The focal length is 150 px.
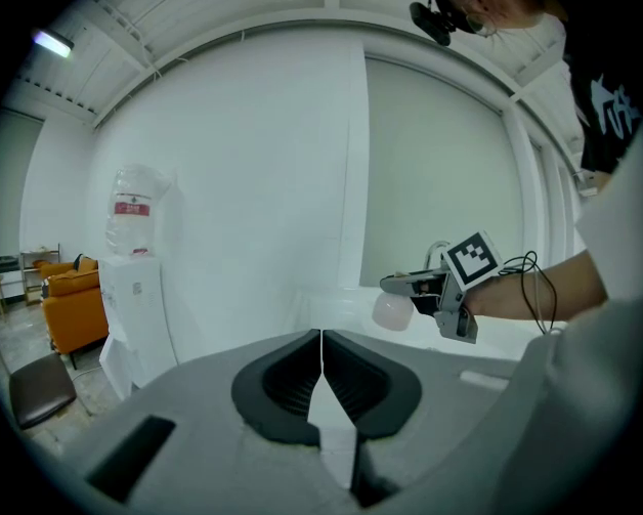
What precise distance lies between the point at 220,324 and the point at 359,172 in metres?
0.957

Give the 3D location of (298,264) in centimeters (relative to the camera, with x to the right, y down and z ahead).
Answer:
(-9.3, 2.9, 62.1)

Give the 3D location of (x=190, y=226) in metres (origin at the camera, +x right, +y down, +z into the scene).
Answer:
(-0.642, -0.150, 0.620)

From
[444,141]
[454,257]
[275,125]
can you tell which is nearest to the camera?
[454,257]

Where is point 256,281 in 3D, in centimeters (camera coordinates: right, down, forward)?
(-27.9, 10.2, 63.1)

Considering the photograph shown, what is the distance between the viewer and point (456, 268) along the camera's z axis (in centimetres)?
18.1

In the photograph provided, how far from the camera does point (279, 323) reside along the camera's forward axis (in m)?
0.641

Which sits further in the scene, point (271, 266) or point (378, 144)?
point (378, 144)

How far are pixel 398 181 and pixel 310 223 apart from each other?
567 millimetres

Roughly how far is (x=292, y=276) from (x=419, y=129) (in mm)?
1181

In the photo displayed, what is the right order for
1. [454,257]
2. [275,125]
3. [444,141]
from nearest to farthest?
[454,257] < [275,125] < [444,141]

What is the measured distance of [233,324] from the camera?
0.651m

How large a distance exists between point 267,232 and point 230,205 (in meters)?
0.222

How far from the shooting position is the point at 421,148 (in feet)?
2.410

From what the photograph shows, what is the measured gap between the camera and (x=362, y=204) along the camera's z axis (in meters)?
0.599

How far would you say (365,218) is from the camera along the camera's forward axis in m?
0.603

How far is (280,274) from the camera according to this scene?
2.053ft

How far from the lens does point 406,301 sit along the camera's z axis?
0.823 feet

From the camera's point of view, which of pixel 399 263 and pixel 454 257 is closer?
pixel 454 257

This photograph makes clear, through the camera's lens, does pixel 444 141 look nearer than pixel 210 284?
No

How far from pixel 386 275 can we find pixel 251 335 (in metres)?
0.740

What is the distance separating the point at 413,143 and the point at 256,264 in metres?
1.110

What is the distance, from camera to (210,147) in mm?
590
